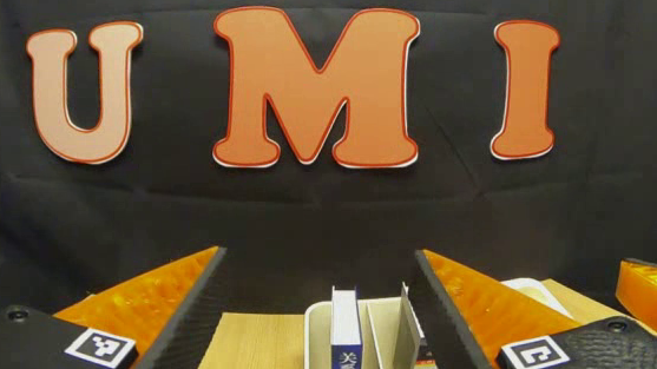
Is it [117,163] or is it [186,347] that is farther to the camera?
[117,163]

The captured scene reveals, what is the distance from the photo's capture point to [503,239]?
0.764 meters

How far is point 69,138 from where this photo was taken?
65.6cm

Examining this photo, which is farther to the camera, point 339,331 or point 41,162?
point 41,162

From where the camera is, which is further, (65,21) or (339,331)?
(65,21)

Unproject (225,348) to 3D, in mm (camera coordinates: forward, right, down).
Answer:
(659, -190, 375)

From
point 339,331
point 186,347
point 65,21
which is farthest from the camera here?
point 65,21

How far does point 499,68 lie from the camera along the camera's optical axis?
2.132 ft

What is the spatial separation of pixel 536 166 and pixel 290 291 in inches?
23.13

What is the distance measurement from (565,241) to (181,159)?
0.868 metres

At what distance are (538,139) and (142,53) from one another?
2.639ft

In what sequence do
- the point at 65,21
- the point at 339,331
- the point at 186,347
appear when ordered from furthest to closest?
1. the point at 65,21
2. the point at 339,331
3. the point at 186,347

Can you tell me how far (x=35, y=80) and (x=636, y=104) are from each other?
1.401 meters

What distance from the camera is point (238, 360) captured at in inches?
24.60

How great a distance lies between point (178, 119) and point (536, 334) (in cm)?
68.9

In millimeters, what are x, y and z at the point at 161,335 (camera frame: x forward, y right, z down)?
(84, -41, 47)

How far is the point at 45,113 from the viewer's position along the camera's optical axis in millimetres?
639

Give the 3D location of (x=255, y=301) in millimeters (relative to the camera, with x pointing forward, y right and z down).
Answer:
(791, -155, 299)

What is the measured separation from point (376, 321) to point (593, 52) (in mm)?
756

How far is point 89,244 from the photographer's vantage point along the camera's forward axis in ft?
2.415

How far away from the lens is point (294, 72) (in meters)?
0.640

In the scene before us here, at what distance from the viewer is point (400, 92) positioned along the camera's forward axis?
0.659 m

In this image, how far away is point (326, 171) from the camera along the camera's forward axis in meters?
0.702
